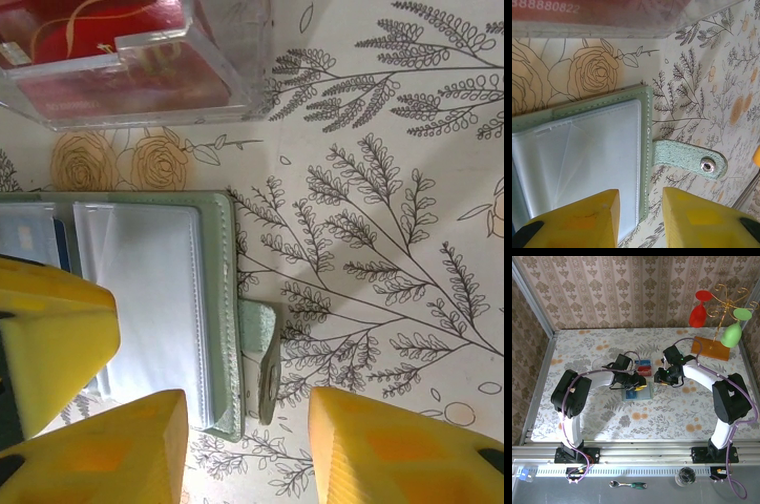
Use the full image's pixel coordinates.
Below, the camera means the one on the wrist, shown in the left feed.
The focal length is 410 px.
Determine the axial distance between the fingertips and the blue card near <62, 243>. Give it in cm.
10.1 centimetres

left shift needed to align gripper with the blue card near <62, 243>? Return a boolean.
true

